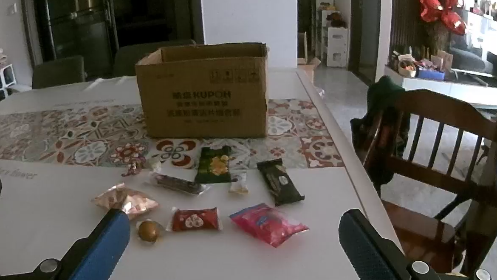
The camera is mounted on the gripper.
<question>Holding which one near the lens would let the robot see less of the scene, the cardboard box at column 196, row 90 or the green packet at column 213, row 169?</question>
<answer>the cardboard box</answer>
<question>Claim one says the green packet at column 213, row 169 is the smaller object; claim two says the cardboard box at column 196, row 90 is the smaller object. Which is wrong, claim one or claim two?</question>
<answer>claim two</answer>
